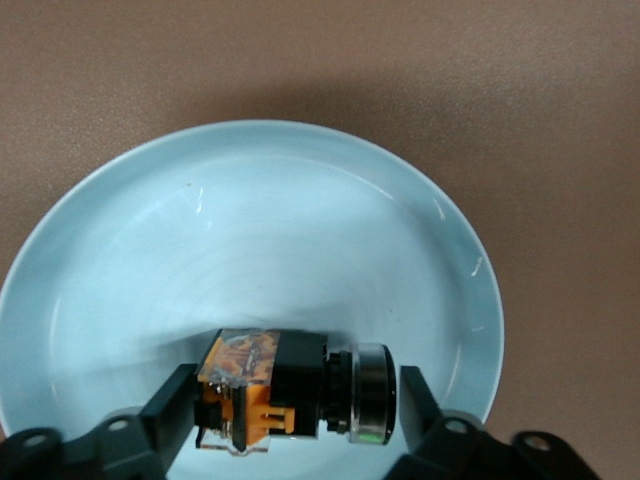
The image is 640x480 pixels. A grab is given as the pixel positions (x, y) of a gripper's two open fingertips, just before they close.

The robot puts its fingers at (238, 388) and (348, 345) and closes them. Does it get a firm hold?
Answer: No

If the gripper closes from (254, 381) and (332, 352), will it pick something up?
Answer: No

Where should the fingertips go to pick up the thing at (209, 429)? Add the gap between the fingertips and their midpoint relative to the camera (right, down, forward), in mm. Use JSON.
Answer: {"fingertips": [[188, 405], [397, 327]], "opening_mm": 87, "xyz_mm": [-12, 48, 152]}

